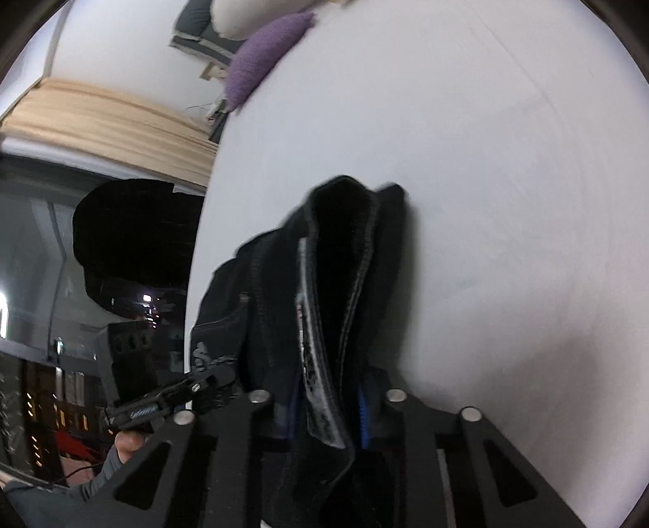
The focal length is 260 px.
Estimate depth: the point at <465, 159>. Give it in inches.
About 5.8 inches.
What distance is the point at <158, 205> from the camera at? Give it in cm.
About 108.7 centimetres.
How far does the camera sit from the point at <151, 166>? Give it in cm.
About 138.0 centimetres.
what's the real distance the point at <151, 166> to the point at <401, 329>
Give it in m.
About 1.895 metres.
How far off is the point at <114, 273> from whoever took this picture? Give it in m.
About 0.966 metres.
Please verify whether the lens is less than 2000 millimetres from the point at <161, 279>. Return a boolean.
True
